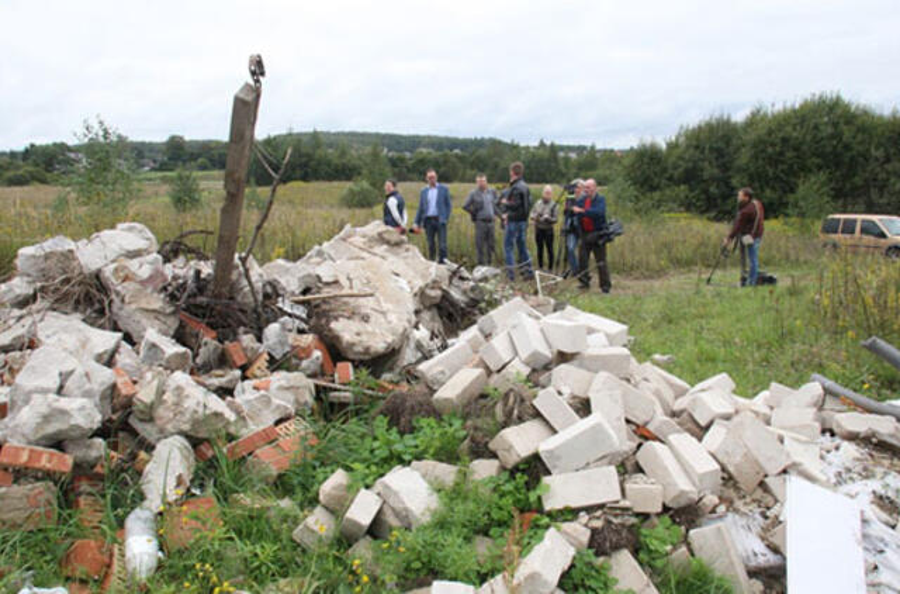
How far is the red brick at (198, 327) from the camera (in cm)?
479.7
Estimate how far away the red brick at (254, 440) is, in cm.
379.9
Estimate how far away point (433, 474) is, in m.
3.547
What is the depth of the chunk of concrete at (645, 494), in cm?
329.5
